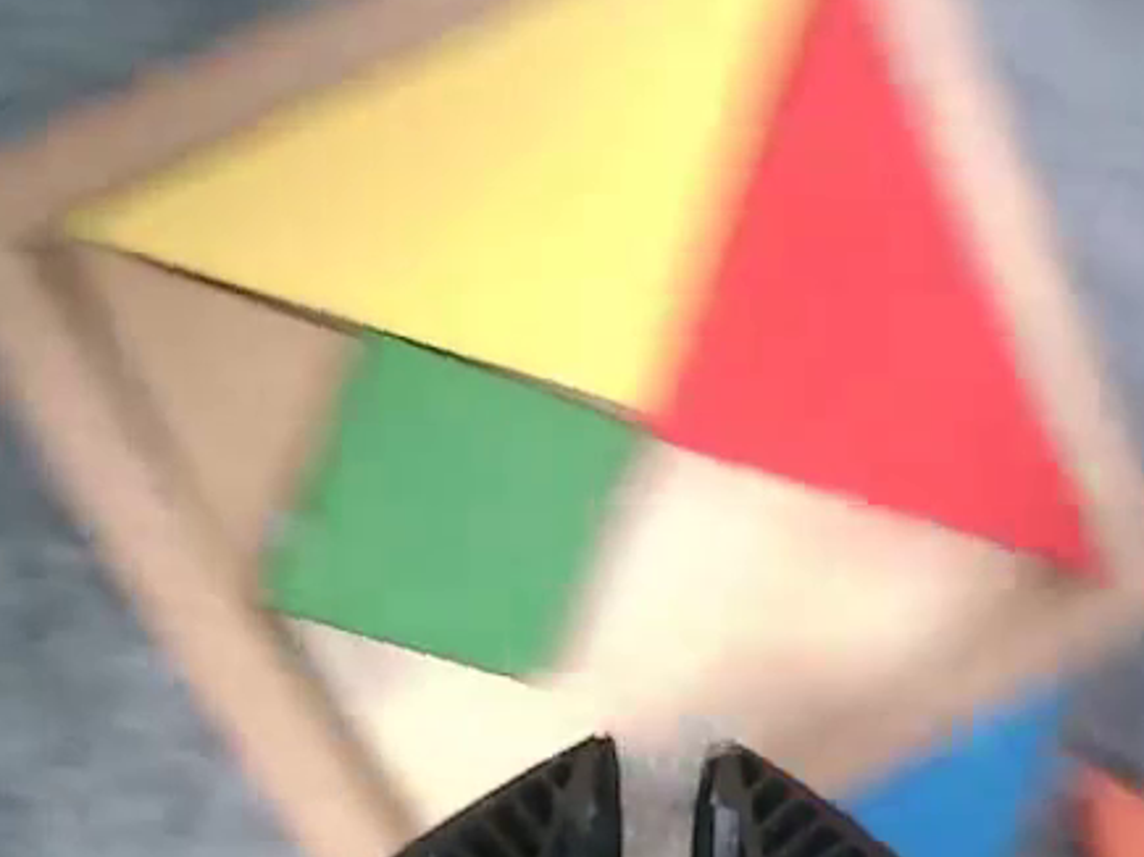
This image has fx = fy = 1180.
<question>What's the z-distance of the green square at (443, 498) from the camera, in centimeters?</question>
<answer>Roughly 14.7 centimeters.</answer>
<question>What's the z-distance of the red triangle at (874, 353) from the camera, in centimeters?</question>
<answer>Roughly 15.5 centimeters.</answer>
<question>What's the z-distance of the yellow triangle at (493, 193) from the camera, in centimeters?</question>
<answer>Roughly 14.2 centimeters.</answer>
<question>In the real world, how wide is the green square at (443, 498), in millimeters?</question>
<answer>Close to 35 millimeters.</answer>
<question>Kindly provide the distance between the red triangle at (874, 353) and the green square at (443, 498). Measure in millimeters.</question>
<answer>58 millimeters or so.</answer>
